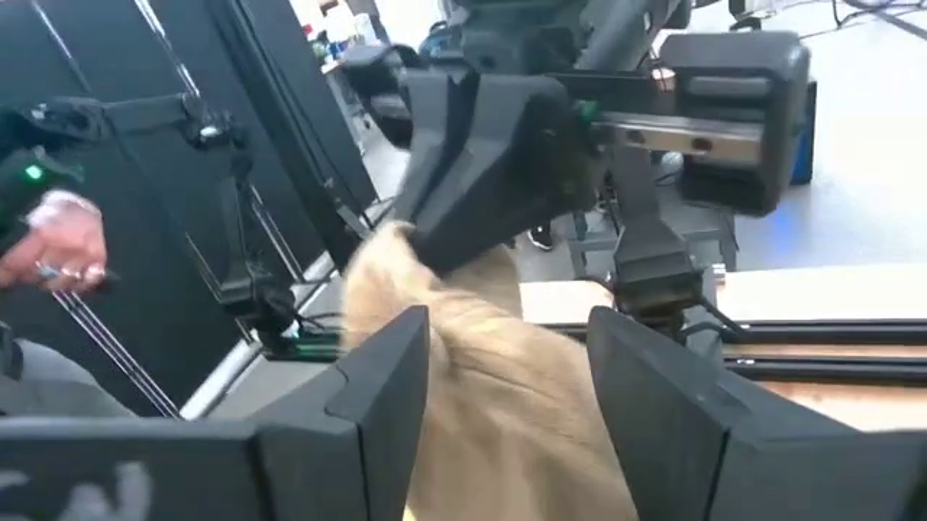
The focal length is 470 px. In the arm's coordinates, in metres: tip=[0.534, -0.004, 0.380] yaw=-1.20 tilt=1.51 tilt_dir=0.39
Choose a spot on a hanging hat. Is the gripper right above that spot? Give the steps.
Hanging hat: pixel (493, 391)
Spot straight below the gripper: below the image
Error right in the image ≈ -0.009 m
Error up in the image ≈ 0.013 m
Image right, in the arm's axes = (cos(yaw), sin(yaw)) = (cos(-1.20), sin(-1.20)) = (0.362, -0.932)
Image up, in the arm's axes = (-sin(yaw), cos(yaw)) = (0.932, 0.362)
Move = error right × image right + error up × image up = -0.009 × (0.362, -0.932) + 0.013 × (0.932, 0.362) = (0.009, 0.013) m
New position = tip + move = (0.534, -0.004) + (0.009, 0.013) = (0.543, 0.009) m
Distance to move = √(0.009² + 0.013²) = 0.016 m
Lined up (within 0.02 m)? 0.016 < 0.02, so yes
